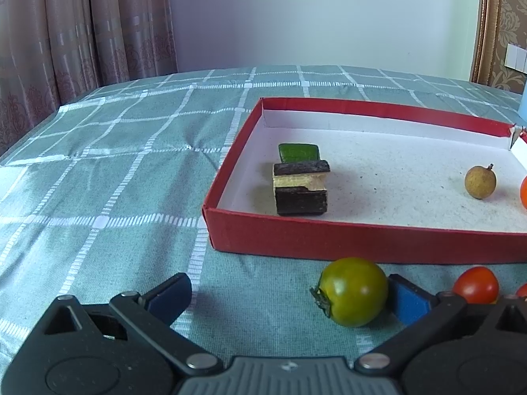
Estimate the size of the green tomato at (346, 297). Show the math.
Physical size ≈ 3.2 cm
Endpoints: (330, 319), (374, 263)
Apparent size = √((374 − 330)² + (319 − 263)²) = 71 px
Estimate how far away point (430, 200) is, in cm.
21.4
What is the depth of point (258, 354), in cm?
12.4
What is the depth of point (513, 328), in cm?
6.8
